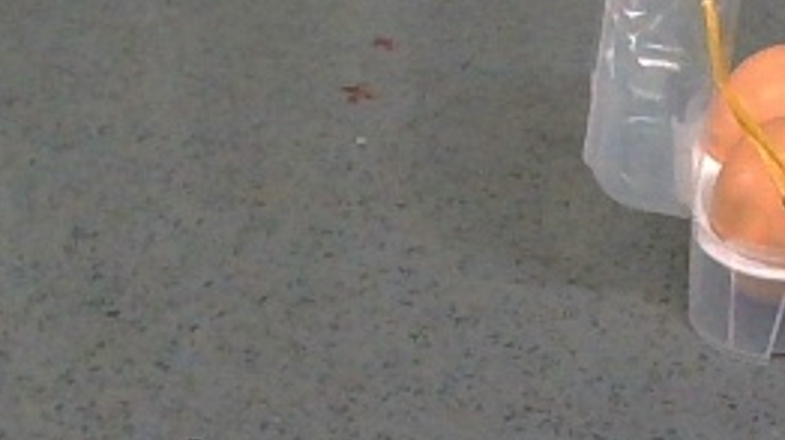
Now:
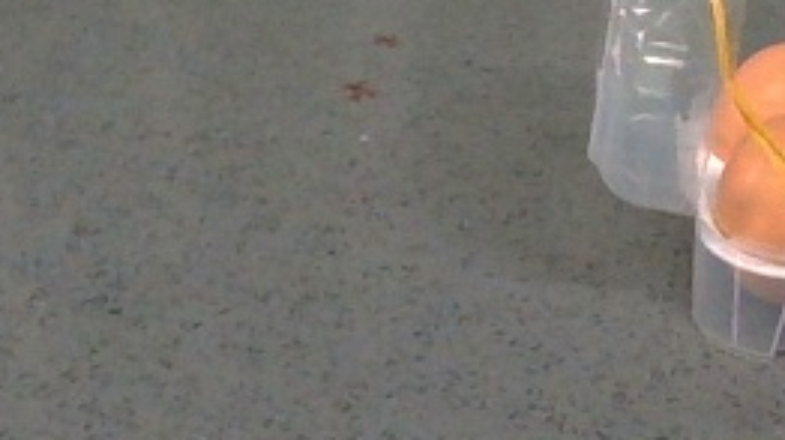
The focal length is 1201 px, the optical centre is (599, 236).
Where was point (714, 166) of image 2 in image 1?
[709, 168]
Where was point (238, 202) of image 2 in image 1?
[235, 204]
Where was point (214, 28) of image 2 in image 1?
[212, 31]
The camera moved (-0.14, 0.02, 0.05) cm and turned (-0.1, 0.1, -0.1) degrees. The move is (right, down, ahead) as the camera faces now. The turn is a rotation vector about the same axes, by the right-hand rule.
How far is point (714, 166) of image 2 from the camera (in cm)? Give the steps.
Match in image 1: (709, 168)
Lens distortion: small
Corrected for the turn = (709, 168) rotated by (0.1, -0.1, 0.1) degrees = (707, 166)
Shift in x = 707 - 714 = -7 px, too small to triangulate
Depth: about 33.2 cm
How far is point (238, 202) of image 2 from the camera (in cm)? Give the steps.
Match in image 1: (235, 204)
Lens distortion: small
Corrected for the turn = (235, 204) rotated by (0.1, -0.1, 0.1) degrees = (233, 201)
Shift in x = 233 - 238 = -5 px, too small to triangulate
Depth: about 39.0 cm
